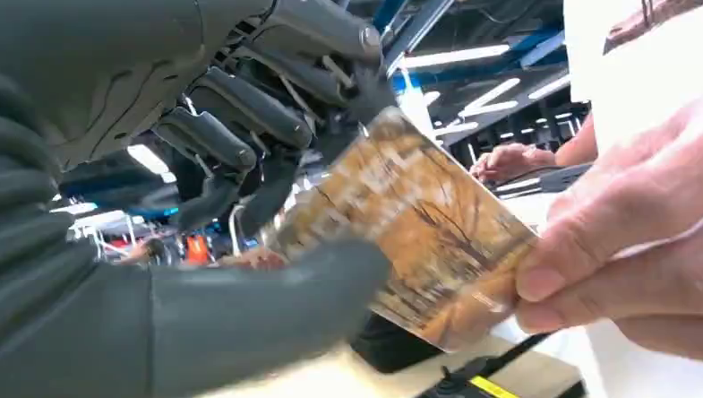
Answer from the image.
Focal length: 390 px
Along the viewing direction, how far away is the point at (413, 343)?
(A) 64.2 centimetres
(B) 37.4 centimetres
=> A
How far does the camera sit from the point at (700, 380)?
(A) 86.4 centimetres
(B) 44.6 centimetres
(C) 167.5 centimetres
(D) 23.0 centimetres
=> D
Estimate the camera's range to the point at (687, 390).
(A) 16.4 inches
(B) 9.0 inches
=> B
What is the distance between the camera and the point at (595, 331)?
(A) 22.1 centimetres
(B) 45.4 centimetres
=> A
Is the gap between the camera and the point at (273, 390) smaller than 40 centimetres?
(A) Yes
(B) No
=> B
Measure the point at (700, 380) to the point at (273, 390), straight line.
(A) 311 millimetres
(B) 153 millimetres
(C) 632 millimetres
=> C
